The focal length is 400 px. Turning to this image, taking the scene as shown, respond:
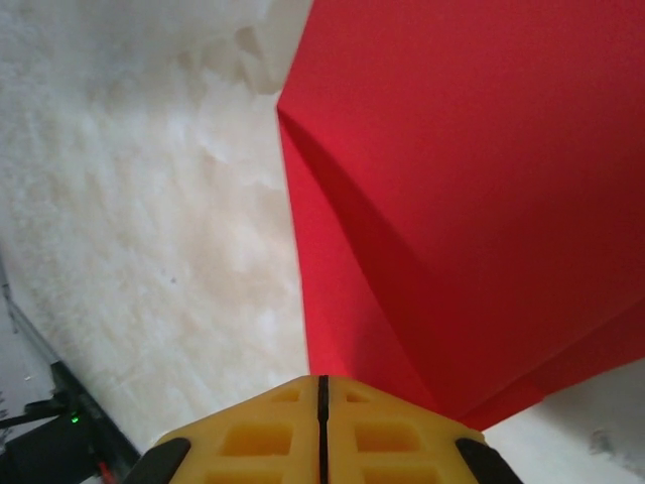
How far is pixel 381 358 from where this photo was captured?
0.11m

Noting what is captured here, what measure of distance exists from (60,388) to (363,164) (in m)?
0.45

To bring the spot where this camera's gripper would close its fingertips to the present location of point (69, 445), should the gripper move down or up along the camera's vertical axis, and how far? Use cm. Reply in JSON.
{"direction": "down", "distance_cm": 13.8}

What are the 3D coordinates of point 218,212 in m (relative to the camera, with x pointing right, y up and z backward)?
(-0.041, 0.013, -0.157)

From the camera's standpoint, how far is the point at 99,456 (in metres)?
0.35

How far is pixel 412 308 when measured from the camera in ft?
0.34

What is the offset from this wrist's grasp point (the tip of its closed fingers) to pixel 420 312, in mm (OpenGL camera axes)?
(25, 18, -9)

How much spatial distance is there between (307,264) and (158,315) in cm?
13.0

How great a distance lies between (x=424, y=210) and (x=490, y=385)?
0.04 meters

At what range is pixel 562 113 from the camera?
73mm

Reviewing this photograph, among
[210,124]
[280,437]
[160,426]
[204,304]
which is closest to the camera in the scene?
[280,437]

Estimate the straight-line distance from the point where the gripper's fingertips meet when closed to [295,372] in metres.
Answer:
0.06

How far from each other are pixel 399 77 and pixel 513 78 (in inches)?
1.02

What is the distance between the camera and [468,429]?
0.216 ft

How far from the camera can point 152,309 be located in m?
0.22

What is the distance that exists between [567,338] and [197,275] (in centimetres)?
14.7

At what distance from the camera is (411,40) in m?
0.09

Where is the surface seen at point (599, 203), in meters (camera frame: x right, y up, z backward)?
(0.051, 0.008, -0.073)

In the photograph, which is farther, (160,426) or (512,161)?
(160,426)

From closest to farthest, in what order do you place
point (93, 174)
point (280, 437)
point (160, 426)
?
point (280, 437)
point (93, 174)
point (160, 426)

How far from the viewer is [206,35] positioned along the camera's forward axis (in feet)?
0.45

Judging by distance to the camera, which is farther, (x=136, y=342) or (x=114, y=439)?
(x=114, y=439)

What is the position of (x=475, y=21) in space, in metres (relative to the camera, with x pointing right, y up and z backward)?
(0.031, 0.046, -0.080)

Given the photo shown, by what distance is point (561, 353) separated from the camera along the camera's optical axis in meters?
0.08

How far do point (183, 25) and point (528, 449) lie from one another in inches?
6.73

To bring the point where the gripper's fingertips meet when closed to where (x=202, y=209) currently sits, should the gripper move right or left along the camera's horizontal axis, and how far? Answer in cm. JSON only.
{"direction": "left", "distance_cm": 5.1}

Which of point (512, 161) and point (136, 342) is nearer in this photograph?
point (512, 161)
